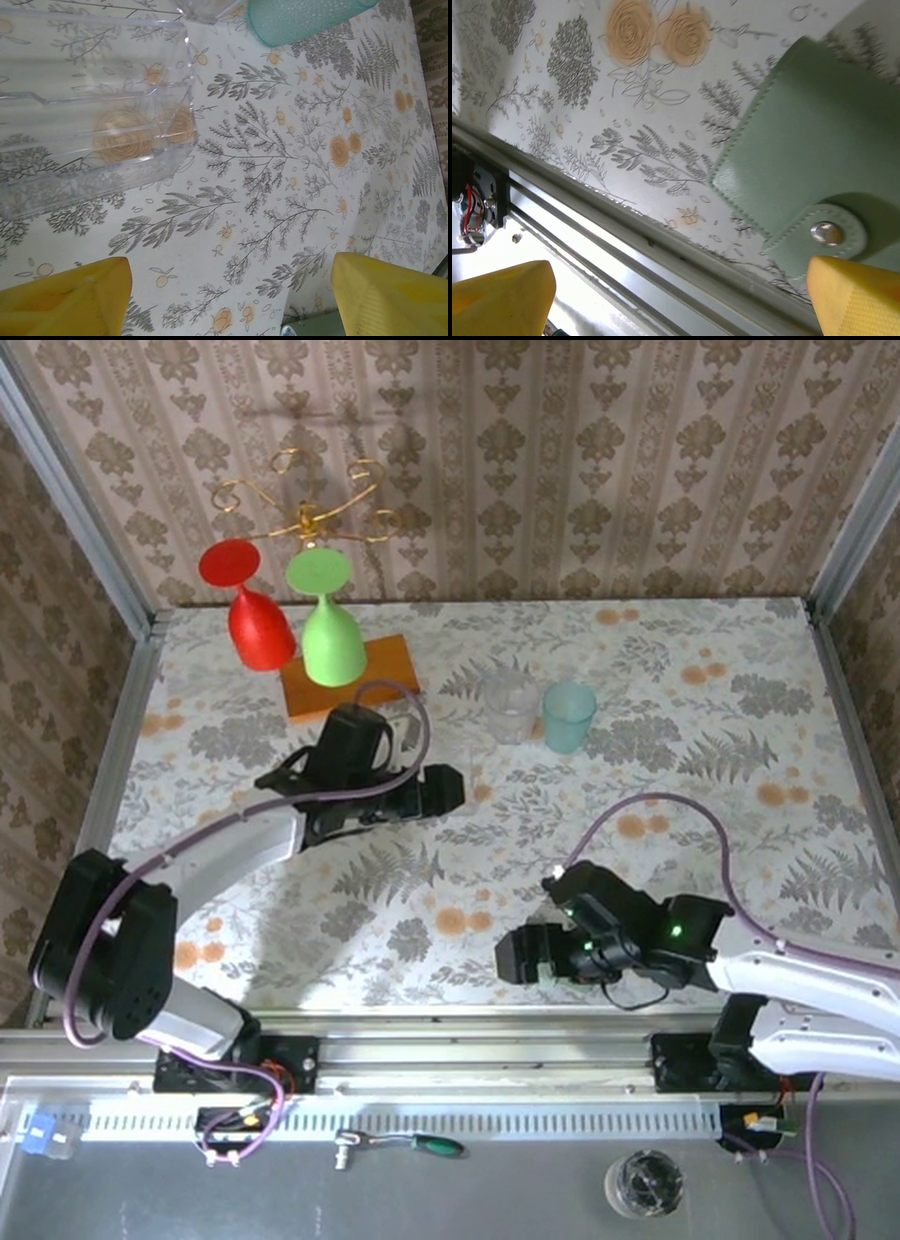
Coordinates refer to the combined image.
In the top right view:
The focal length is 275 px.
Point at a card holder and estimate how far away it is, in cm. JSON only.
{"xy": [805, 161], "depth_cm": 10.5}
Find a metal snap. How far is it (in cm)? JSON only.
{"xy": [826, 233], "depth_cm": 10.1}
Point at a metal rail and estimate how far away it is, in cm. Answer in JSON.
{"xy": [627, 231], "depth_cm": 20.3}
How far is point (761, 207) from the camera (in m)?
0.119
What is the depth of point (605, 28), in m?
0.173
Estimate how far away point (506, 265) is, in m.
0.341
